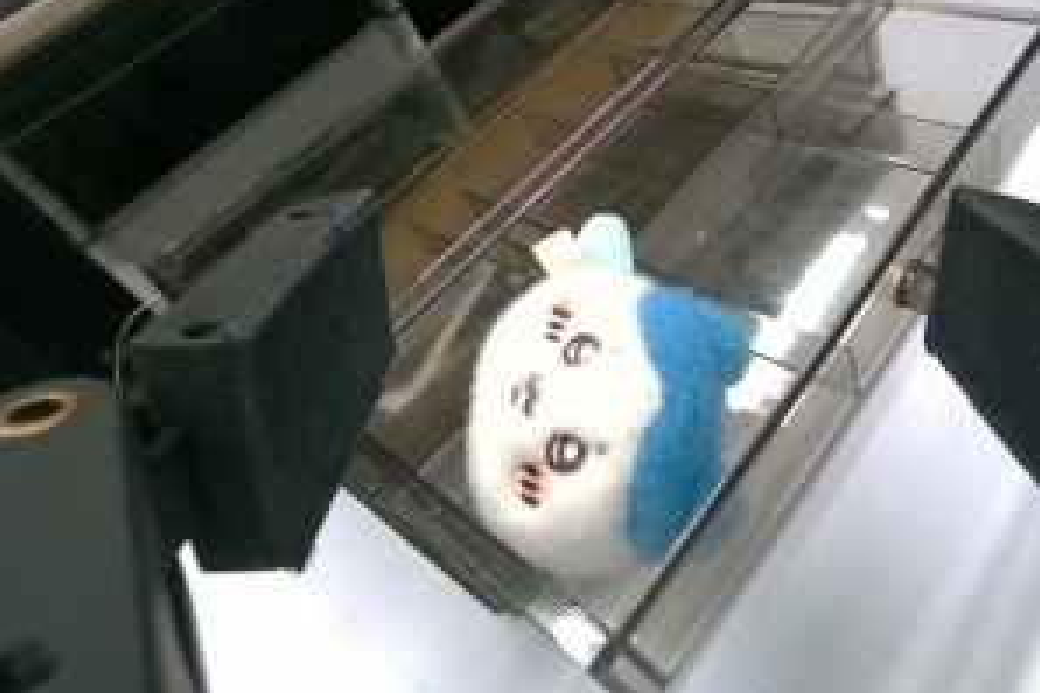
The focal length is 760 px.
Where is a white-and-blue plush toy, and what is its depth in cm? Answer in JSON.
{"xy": [611, 365], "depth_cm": 14.7}
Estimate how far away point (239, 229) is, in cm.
25.8
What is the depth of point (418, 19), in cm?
175.6
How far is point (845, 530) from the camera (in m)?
0.213
